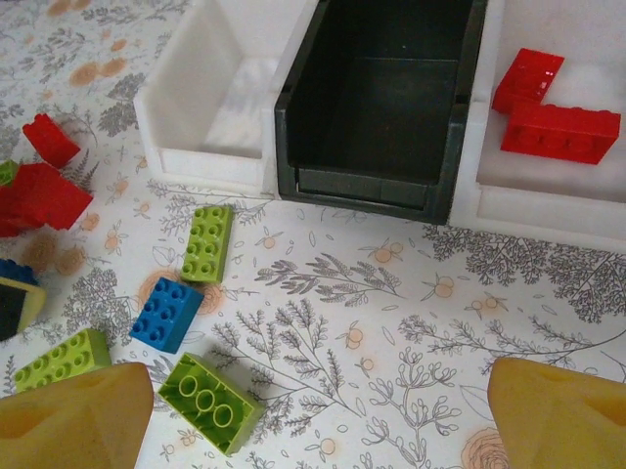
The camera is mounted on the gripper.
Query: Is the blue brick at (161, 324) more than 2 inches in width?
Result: No
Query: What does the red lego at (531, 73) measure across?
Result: ~1.2 inches
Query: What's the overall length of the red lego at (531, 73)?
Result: ~2.0 inches
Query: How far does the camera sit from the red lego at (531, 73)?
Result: ~11.0 inches
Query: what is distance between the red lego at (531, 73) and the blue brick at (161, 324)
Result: ~12.9 inches
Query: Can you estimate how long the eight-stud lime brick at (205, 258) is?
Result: ~2.5 inches
